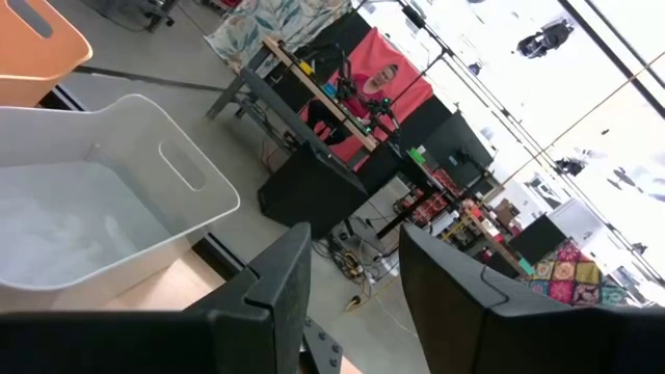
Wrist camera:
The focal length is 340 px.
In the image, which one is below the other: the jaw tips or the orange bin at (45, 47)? the jaw tips
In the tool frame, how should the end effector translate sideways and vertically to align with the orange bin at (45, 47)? left by 25.9 centimeters; up by 6.6 centimeters
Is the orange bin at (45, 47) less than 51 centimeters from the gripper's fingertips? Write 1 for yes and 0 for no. 1
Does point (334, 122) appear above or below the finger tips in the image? above
